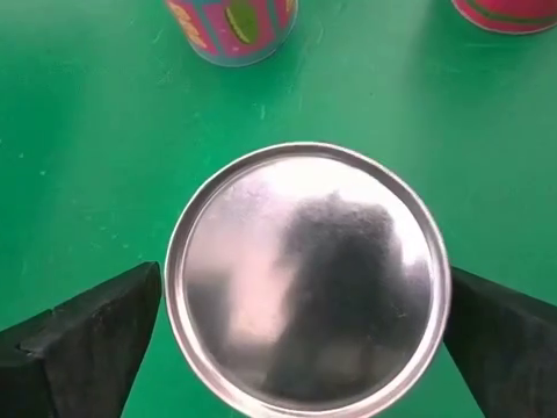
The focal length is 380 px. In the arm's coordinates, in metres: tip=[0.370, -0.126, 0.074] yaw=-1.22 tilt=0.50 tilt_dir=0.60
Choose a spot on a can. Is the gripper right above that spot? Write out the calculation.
Can: pixel (506, 16)
Spot straight below the gripper: (295, 278)
Gap right in the image: about 0.096 m
Gap up in the image: about 0.114 m
Image right, in the arm's axes = (cos(yaw), sin(yaw)) = (cos(-1.22), sin(-1.22)) = (0.344, -0.939)
Image up, in the arm's axes = (-sin(yaw), cos(yaw)) = (0.939, 0.344)
Move = gap right * image right + gap up * image up = 0.096 * (0.344, -0.939) + 0.114 * (0.939, 0.344) = (0.140, -0.051) m
New position = tip + move = (0.370, -0.126) + (0.140, -0.051) = (0.510, -0.177) m
Length of the move = sqrt(0.140^2 + (-0.051)^2) = 0.149 m
Lined up (within 0.02 m)? 0.149 >= 0.02, so no
